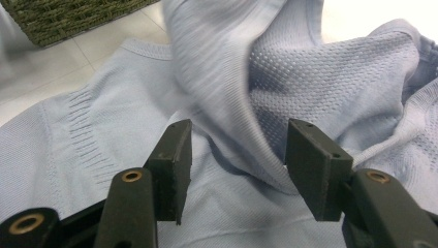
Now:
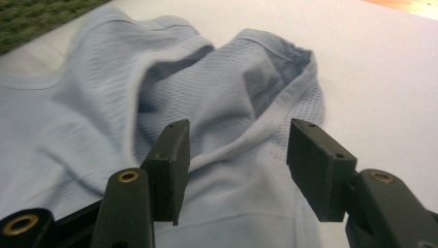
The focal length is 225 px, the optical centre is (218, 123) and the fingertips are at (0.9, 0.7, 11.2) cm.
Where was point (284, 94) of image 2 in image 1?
[421, 95]
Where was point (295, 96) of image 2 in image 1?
[432, 98]
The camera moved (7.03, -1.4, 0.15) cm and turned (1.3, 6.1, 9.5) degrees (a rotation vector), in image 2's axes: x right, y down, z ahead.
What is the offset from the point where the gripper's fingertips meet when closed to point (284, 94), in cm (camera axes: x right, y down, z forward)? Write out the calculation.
Same point in image 1: (421, 95)
Lens distortion: small
With the camera's turn undone = (421, 95) rotated by (-1.3, -6.1, -9.5) degrees = (375, 74)
Disparity in x = 375 − 284 = 91 px
Pixels from centre = 375 − 218 = 157 px
Depth = (focal length × move right − pixels from centre × move ahead) ÷ disparity = (225 × 7.03 − 157 × 0.15) ÷ 91 = (1581.75 − 23.55) ÷ 91 = 1558.2 ÷ 91 = 17.1 cm
Right of the camera = (x − centre x) × depth ÷ focal length = (284 − 218) × 17.1 ÷ 225 = 5.0 cm
Down from the camera = (y − centre y) × depth ÷ focal length = (94 − 123) × 17.1 ÷ 225 = -2.2 cm
From the fingertips = (right, down, depth) − fingertips = (5.0, -2.2, 17.1) − (0.9, 0.7, 11.2) = (4.1, -2.9, 5.9) cm
Between the fingers? no
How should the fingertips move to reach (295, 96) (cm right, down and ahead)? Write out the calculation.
Same point in image 1: (432, 98)
Lens distortion: small
With the camera's turn undone = (432, 98) rotated by (-1.3, -6.1, -9.5) degrees = (384, 75)
Disparity in x = 384 − 295 = 89 px
Pixels from centre = 384 − 218 = 166 px
Depth = (focal length × move right − pixels from centre × move ahead) ÷ disparity = (225 × 7.03 − 166 × 0.15) ÷ 89 = (1581.75 − 24.9) ÷ 89 = 1556.85 ÷ 89 = 17.5 cm
Right of the camera = (x − centre x) × depth ÷ focal length = (295 − 218) × 17.5 ÷ 225 = 6.0 cm
Down from the camera = (y − centre y) × depth ÷ focal length = (96 − 123) × 17.5 ÷ 225 = -2.1 cm
From the fingertips = (right, down, depth) − fingertips = (6.0, -2.1, 17.5) − (0.9, 0.7, 11.2) = (5.1, -2.8, 6.3) cm
Between the fingers? no
